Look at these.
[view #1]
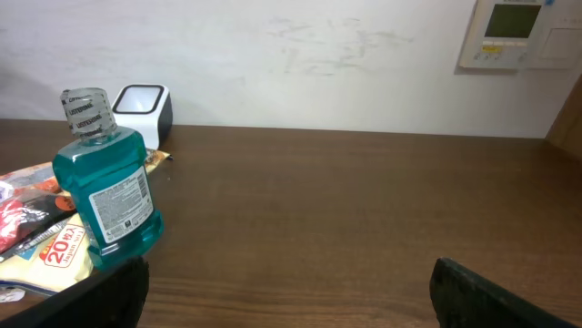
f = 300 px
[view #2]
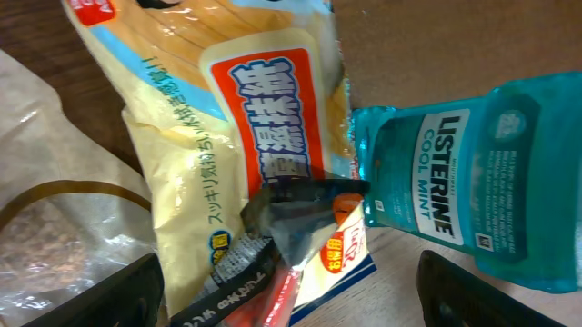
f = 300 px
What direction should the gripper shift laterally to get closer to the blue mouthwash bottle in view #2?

right

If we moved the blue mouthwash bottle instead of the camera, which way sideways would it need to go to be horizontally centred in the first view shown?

right

